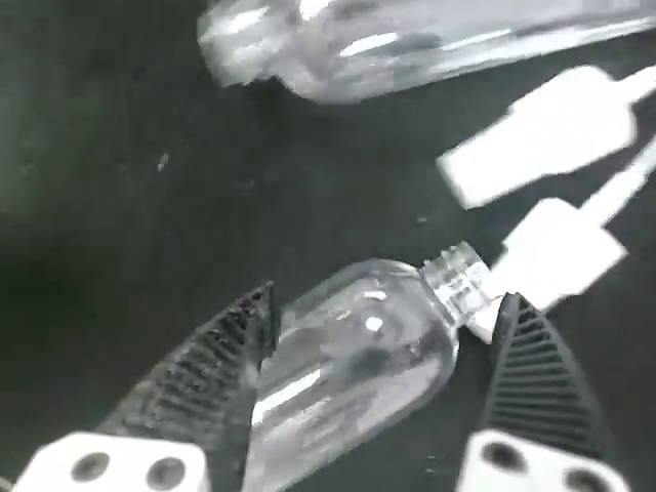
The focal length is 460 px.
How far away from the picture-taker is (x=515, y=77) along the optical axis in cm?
13.2

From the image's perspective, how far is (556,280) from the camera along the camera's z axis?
133 mm

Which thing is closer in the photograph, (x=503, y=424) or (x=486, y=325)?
(x=503, y=424)

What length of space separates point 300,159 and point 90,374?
10.6cm

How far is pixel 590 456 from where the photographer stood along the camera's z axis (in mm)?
75

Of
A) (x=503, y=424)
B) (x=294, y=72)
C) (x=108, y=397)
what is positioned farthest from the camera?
(x=108, y=397)

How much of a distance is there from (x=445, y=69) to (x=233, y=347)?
0.093 m

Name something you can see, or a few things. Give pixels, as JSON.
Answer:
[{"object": "uncapped bottle", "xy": [359, 359]}]

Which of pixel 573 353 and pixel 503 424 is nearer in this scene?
pixel 503 424

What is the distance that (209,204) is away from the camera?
0.149 m

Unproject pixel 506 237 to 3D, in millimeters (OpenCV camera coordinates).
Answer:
(55, -1, 138)

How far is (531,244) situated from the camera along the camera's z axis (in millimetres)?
134

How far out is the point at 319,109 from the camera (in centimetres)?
14.0

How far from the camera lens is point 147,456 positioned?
0.075 meters

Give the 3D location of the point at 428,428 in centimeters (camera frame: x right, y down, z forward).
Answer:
(3.4, 6.1, 15.1)

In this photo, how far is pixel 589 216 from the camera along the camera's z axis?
0.135 m

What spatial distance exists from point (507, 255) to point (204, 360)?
0.295ft

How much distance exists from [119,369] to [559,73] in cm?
16.7
